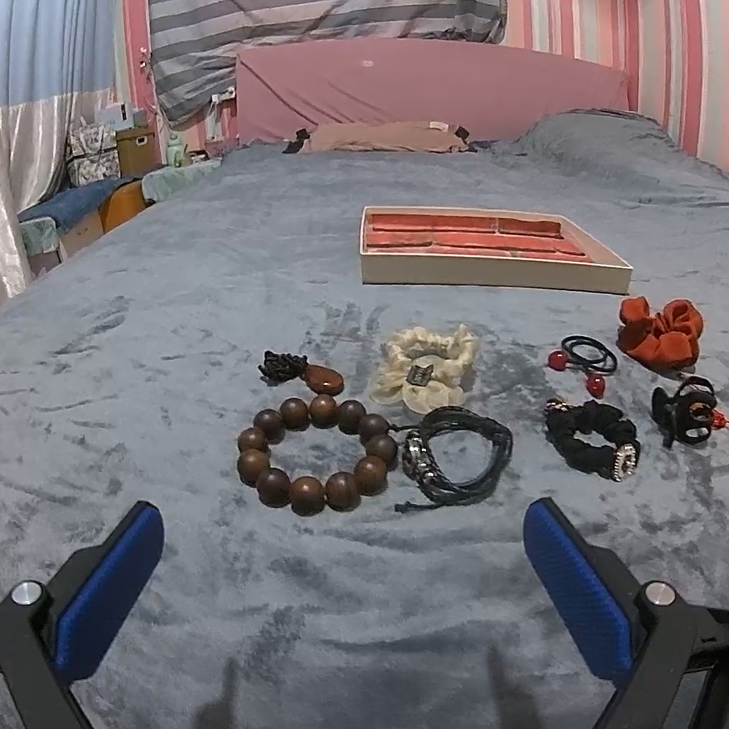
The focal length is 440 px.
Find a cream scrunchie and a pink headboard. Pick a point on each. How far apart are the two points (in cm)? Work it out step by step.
Cream scrunchie: pixel (424, 347), depth ≈ 33.7 cm
Pink headboard: pixel (487, 89), depth ≈ 166.2 cm
Gap across the image ≈ 145.9 cm
Depth gap = 166.2 − 33.7 = 132.5 cm
Distance = √(gap across the image² + depth gap²) = √(145.9² + 132.5²) = 197.1 cm
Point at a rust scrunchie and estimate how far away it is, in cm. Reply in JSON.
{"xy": [659, 341], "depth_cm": 31.0}
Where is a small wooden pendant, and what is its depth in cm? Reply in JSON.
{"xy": [322, 379], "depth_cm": 31.9}
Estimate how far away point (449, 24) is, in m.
1.552
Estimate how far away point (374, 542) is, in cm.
20.7
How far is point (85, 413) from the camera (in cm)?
30.1
